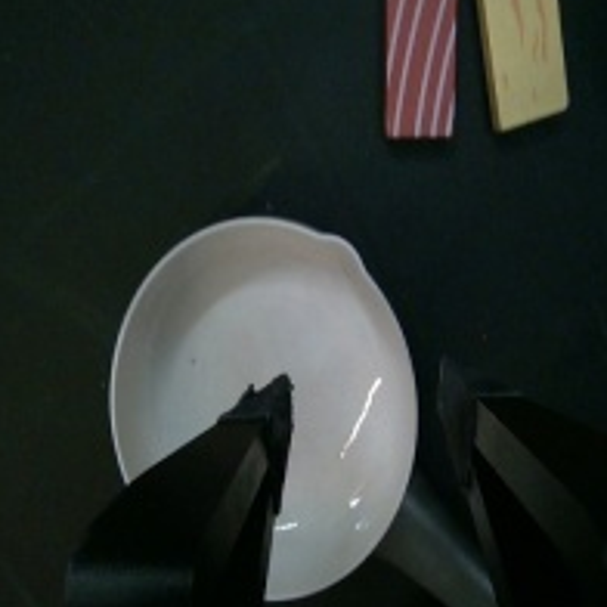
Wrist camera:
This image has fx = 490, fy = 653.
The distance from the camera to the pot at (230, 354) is 203 millimeters.
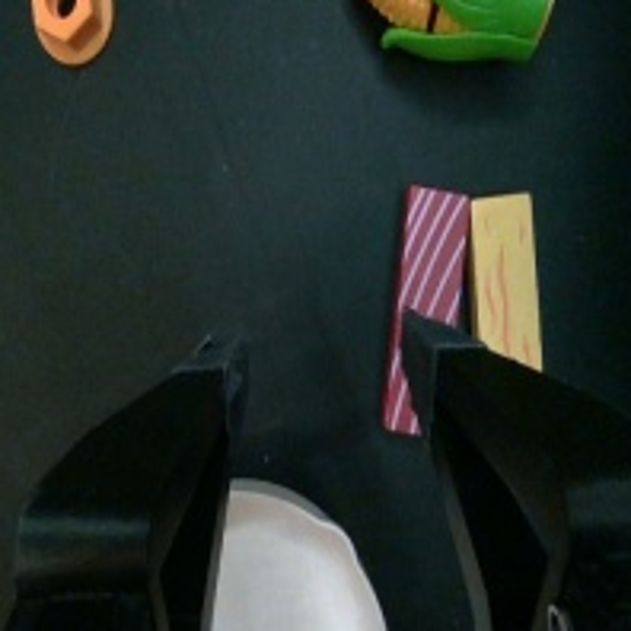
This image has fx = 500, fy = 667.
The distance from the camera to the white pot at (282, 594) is 210 millimeters.
